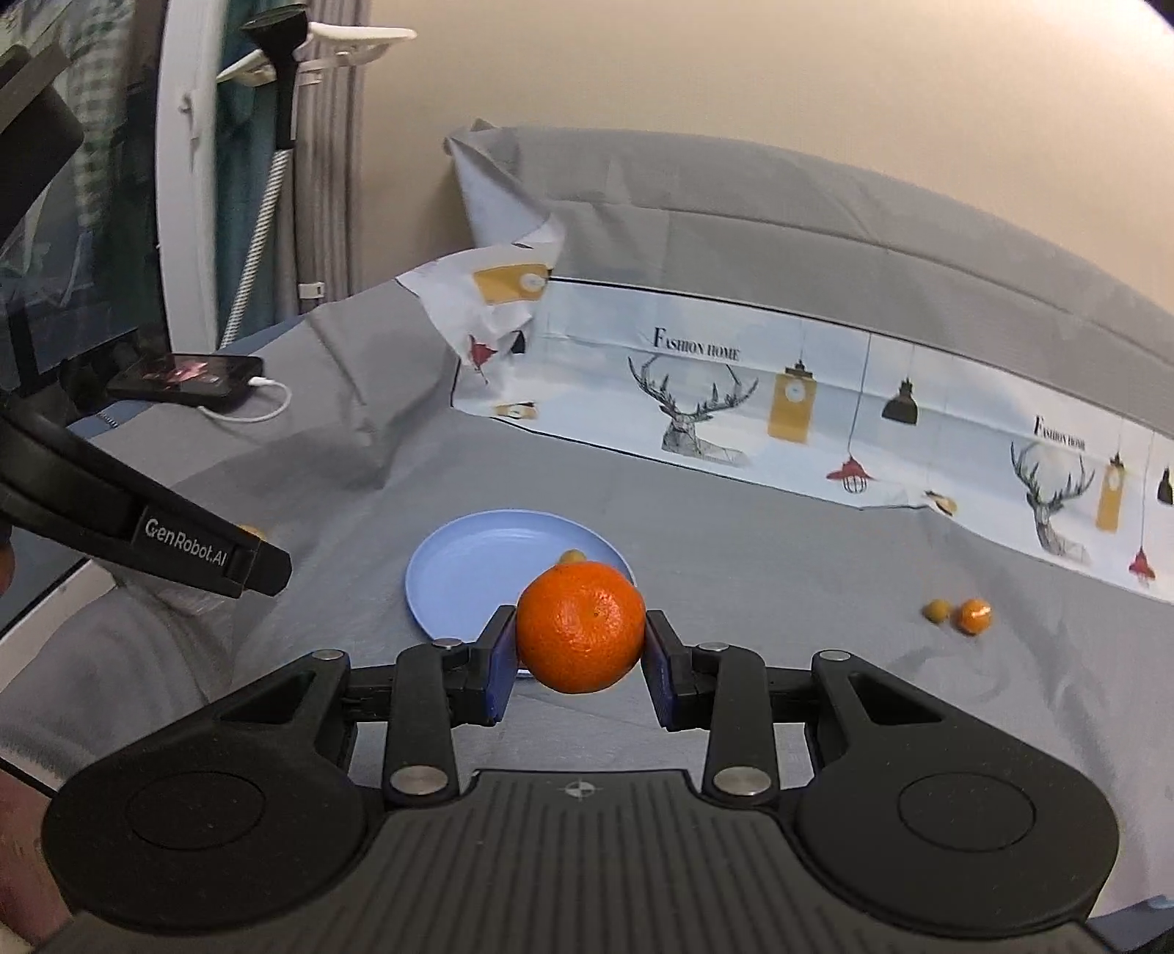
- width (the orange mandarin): 3.3 centimetres
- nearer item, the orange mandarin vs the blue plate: the orange mandarin
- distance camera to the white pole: 75.2 centimetres
